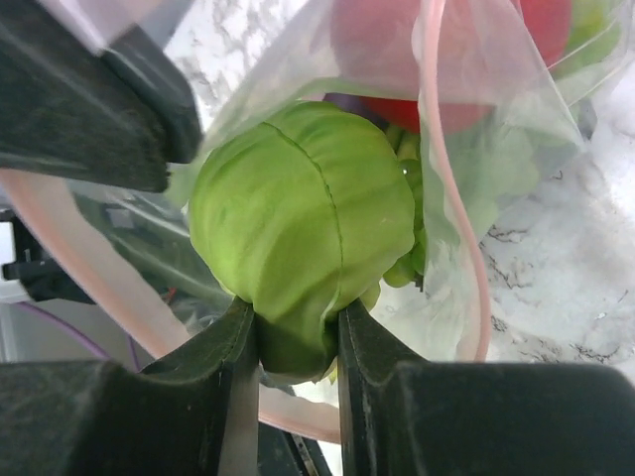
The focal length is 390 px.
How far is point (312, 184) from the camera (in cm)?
10.4
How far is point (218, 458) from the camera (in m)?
0.07
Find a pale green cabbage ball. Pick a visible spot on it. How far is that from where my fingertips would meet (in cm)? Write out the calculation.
Where the fingertips would meet: pixel (304, 291), depth ~ 14.9 cm
Pale green cabbage ball: pixel (303, 203), depth ~ 10.3 cm
Ahead = object depth - fingertip depth = 10.3 - 14.9 = -4.6 cm
Right of the fingertips ~ 0.2 cm
Down from the fingertips ~ -2.9 cm
Distance = sqrt(ahead**2 + right**2 + down**2) = sqrt((-4.6)**2 + 0.2**2 + (-2.9)**2) = 5.4 cm
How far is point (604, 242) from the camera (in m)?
0.21
